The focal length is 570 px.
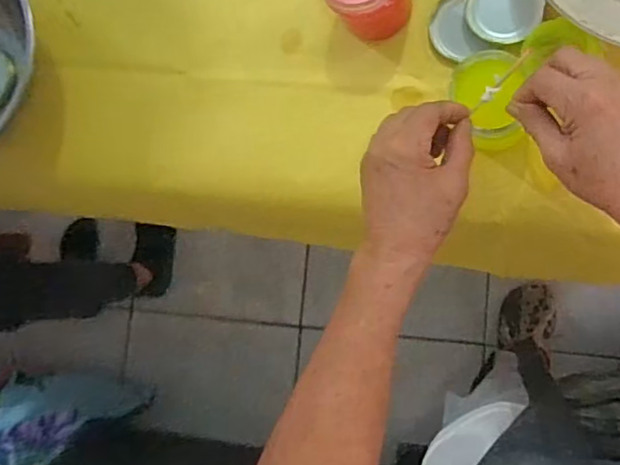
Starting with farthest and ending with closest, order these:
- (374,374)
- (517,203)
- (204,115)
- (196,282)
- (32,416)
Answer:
(196,282)
(32,416)
(204,115)
(517,203)
(374,374)

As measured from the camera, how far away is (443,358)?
1.253 meters

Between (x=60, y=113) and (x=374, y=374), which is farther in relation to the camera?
(x=60, y=113)

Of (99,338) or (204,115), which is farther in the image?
(99,338)

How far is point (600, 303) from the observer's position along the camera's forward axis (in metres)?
1.053

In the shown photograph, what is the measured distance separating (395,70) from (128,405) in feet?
3.262

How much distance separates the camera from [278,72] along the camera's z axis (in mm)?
540

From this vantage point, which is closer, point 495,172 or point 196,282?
point 495,172

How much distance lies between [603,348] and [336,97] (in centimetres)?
83.3

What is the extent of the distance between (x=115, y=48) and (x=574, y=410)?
0.512 m

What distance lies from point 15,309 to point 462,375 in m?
0.918

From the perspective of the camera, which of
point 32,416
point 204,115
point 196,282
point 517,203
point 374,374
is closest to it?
point 374,374

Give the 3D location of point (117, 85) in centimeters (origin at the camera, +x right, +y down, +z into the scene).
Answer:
(-17.4, -14.2, 58.0)

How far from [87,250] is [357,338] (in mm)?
1075

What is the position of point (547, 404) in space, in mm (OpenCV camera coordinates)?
(180, 129, 423)

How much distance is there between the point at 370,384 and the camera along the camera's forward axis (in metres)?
0.378

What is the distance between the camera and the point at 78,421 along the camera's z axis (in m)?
1.219

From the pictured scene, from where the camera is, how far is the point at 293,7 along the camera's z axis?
52.4cm

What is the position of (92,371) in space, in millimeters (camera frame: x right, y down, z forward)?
(-398, 257, 1266)

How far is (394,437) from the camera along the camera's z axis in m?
1.229

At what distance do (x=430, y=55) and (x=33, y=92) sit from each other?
37.8 centimetres

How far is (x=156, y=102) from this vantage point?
22.59 inches

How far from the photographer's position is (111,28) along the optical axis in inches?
22.88
